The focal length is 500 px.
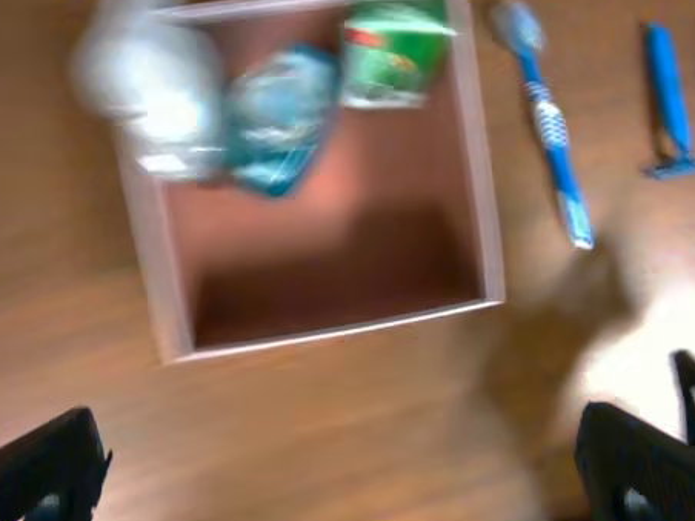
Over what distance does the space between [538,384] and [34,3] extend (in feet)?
1.553

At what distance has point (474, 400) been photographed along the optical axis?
40.3 centimetres

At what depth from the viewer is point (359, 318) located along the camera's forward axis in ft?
1.036

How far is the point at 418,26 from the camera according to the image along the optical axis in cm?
28.0

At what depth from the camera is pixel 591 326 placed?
1.328 feet

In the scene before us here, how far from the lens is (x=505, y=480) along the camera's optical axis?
1.355 ft

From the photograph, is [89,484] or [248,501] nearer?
[89,484]

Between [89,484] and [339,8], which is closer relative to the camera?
[89,484]

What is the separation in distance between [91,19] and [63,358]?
0.248 metres

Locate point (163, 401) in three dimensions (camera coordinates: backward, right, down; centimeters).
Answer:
(-38.2, -14.1, 10.8)

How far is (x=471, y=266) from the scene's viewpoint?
33.4 centimetres

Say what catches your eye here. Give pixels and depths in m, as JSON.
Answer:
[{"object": "teal mouthwash bottle", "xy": [271, 120], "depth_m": 0.195}, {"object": "green-and-white packet", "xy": [391, 48], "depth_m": 0.292}]

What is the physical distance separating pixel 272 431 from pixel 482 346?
178 mm

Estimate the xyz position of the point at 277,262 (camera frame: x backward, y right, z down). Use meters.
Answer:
(-0.375, -0.052, 0.001)

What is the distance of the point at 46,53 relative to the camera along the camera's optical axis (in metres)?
0.349

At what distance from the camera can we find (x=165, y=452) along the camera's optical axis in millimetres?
386

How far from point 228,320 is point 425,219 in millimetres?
167

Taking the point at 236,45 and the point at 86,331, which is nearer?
the point at 236,45
